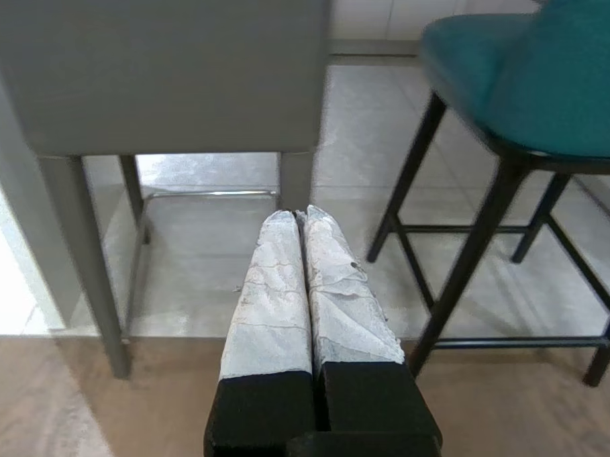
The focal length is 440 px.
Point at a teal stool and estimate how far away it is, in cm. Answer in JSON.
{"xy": [561, 79], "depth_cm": 47.9}
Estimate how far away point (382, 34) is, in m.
2.266
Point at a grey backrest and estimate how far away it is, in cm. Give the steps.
Position in the image: (140, 76)
Edge pixels: (3, 77), (323, 77)
Span in the image = 323 - 3 = 320 px
Real span ≈ 36.1 cm
Depth = focal length * real span / span in the image = 440 * 36.1 / 320 = 49.6 cm
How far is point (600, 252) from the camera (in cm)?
120.9
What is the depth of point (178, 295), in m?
1.085
